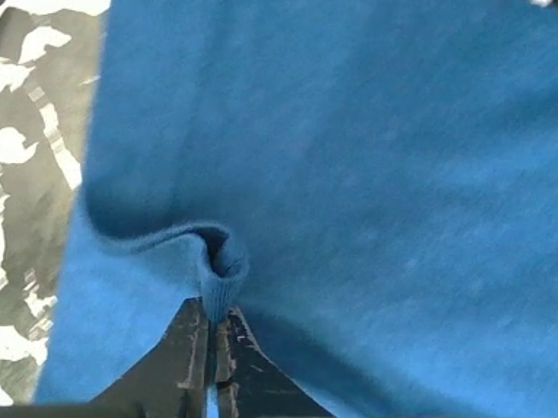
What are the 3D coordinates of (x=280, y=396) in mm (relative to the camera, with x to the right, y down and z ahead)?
(0, 29, 85)

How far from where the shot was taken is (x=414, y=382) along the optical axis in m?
0.162

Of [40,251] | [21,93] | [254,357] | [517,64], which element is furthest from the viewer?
[40,251]

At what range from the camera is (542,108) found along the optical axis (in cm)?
13.6

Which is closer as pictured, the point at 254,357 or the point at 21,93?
the point at 254,357

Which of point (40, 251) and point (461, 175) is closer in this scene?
point (461, 175)

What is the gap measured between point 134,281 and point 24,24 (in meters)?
0.077

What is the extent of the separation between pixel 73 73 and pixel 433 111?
0.306 ft

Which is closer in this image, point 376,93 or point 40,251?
point 376,93

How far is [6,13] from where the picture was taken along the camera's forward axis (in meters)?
0.147

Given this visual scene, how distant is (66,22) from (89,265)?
6.9 centimetres

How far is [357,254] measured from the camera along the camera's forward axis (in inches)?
6.03

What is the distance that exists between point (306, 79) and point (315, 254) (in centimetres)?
4.6

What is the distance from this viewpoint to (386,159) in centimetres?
14.5

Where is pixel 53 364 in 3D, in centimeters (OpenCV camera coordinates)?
(-7.6, 5.3, 18.2)

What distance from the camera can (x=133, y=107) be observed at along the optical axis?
0.146m

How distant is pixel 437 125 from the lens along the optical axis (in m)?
0.140

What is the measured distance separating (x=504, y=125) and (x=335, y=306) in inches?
2.44

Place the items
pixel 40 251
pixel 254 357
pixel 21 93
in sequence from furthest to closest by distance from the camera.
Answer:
pixel 40 251 > pixel 21 93 > pixel 254 357

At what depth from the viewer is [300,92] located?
0.141 meters

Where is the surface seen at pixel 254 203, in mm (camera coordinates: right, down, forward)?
(-7, -1, 152)

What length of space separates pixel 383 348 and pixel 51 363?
0.357 ft

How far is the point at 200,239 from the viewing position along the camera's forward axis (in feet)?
0.492
